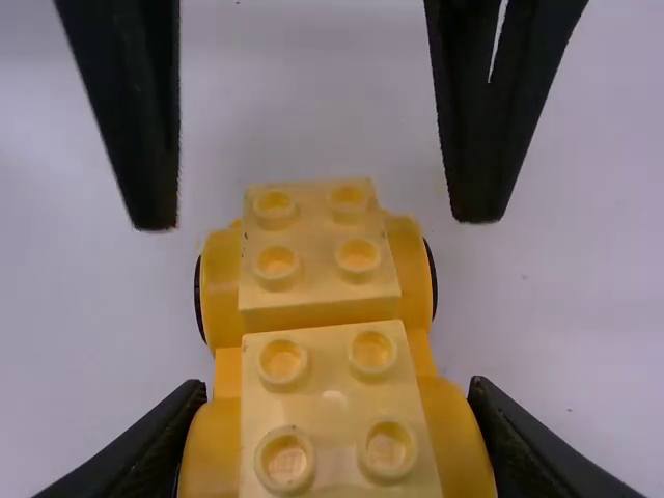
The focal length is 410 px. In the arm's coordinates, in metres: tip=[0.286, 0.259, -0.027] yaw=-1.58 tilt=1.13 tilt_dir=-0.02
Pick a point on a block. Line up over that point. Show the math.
Block: at (333, 420)
Spot straight below the gripper: (336, 402)
Offset right in the picture ≈ -0.001 m
Offset up in the picture ≈ -0.011 m
Picture right, in the arm's axes = (cos(yaw), sin(yaw)) = (cos(-1.58), sin(-1.58)) = (-0.009, -1.000)
Picture up, in the arm's axes = (-sin(yaw), cos(yaw)) = (1.000, -0.009)
Move = offset right × picture right + offset up × picture up = -0.001 × (-0.009, -1.000) + (-0.011) × (1.000, -0.009) = (-0.011, 0.001) m
Goal = tip + move = (0.286, 0.259) + (-0.011, 0.001) = (0.275, 0.260) m
Distance to move = √((-0.011)² + 0.001²) = 0.011 m
Lined up to begin with (within 0.02 m)? 0.011 < 0.02, so yes
